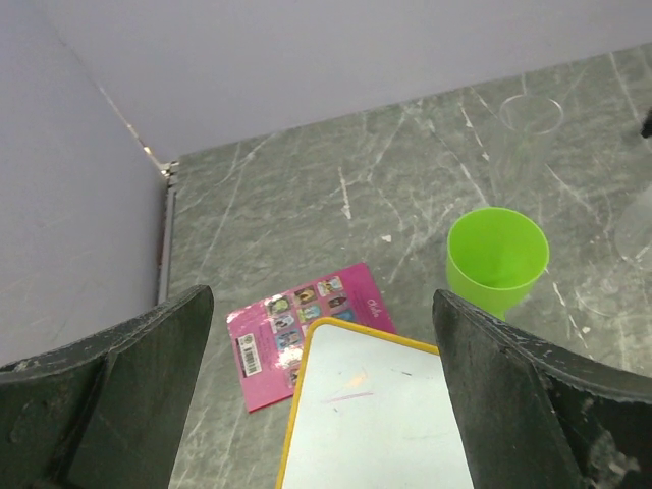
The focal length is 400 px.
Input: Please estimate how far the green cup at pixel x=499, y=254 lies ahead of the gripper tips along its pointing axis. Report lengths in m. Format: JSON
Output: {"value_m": 0.173}
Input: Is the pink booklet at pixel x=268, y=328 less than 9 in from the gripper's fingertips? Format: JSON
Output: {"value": false}
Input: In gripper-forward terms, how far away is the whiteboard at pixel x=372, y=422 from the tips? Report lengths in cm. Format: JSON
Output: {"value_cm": 2.6}
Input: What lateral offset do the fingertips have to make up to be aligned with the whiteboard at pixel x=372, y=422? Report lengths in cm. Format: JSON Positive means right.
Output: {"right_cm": 4.0}
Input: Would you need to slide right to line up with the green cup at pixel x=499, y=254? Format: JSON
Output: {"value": true}
